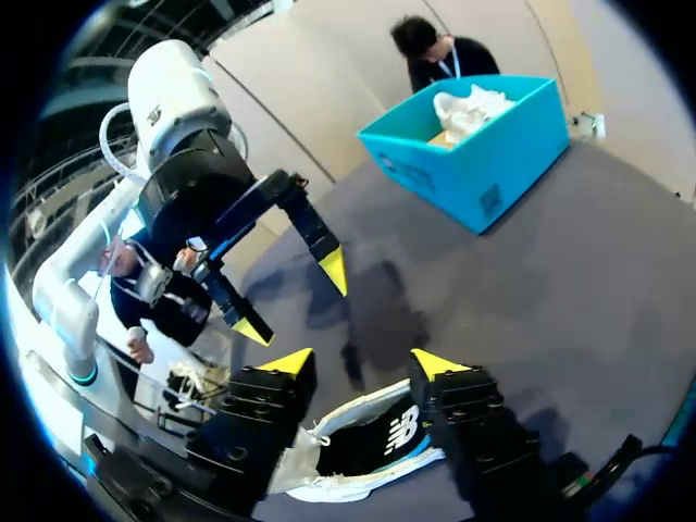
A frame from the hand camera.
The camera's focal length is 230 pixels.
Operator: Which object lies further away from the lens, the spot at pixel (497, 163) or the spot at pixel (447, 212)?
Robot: the spot at pixel (447, 212)
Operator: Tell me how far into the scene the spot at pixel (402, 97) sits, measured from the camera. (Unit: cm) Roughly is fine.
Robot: approx. 136 cm
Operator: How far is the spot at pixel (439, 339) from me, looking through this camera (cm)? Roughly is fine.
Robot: approx. 26 cm
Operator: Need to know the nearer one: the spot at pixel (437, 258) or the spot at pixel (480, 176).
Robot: the spot at pixel (480, 176)
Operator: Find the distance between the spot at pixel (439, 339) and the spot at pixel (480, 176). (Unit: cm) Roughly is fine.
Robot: approx. 21 cm
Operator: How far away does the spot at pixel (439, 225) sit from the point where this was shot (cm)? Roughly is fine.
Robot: approx. 36 cm
